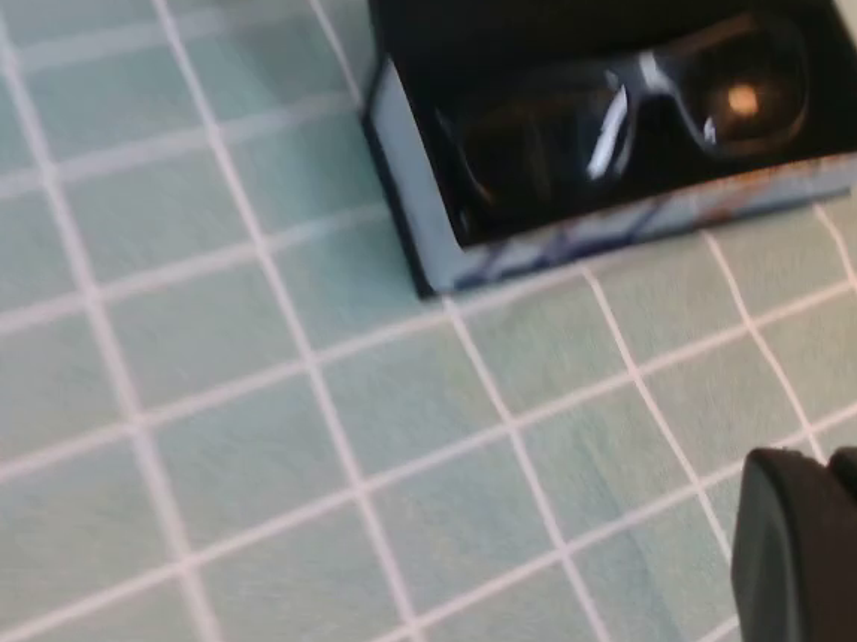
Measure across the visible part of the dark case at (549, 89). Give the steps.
Real size ≈ 16.6 cm
Opposite edges: (366, 135), (840, 16)
Apparent size = √((840 - 366)² + (135 - 16)²) = 489 px
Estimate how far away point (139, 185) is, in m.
0.270
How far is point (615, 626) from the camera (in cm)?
26.0
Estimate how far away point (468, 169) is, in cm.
25.7
